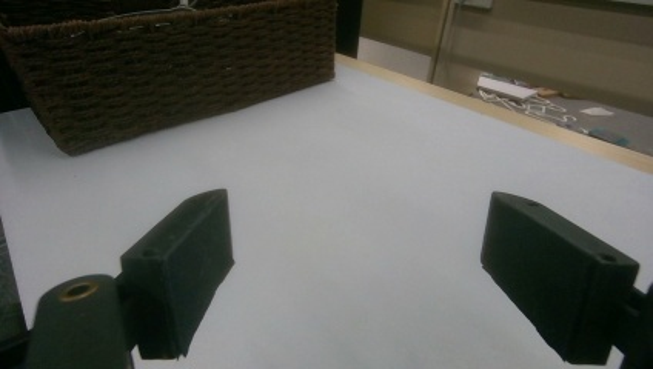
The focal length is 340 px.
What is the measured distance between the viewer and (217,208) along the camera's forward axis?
0.090 meters

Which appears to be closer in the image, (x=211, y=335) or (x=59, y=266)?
(x=211, y=335)

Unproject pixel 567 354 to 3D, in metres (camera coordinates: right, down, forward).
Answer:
(0.053, 0.037, 0.072)

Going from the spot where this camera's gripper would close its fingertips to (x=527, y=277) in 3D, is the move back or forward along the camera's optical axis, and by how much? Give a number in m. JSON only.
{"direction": "back", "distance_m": 0.029}

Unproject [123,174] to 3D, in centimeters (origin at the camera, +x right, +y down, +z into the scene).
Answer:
(-19.3, -1.1, 31.9)

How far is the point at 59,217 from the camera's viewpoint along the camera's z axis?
27.2 cm

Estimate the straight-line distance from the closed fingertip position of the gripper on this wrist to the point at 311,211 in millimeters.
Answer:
177

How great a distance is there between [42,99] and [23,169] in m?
0.073

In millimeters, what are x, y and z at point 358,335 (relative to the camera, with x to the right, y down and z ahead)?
(20, 91, 201)

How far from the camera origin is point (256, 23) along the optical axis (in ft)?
1.324

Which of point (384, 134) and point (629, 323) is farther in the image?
point (384, 134)

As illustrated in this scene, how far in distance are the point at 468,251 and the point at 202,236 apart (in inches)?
8.92

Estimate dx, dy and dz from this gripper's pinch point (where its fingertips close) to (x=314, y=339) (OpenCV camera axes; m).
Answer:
(-0.015, 0.083, 0.086)

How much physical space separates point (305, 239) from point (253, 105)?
0.836ft

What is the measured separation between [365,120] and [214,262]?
0.359m

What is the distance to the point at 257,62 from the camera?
42.7 centimetres

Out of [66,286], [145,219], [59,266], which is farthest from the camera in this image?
[145,219]

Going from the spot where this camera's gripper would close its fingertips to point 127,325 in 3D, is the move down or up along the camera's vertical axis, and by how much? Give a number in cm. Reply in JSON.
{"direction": "down", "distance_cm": 2.0}

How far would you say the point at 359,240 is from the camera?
26.2cm

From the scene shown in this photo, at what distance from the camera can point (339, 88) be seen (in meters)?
0.502

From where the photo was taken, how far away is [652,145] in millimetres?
1657

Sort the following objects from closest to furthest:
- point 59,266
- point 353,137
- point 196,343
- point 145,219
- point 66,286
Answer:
1. point 66,286
2. point 196,343
3. point 59,266
4. point 145,219
5. point 353,137

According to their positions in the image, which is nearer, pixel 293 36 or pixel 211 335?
pixel 211 335

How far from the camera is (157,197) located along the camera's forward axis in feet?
0.966

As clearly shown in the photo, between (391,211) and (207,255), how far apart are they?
0.225 meters

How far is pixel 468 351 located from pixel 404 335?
0.038 m

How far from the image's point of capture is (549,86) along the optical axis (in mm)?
1439
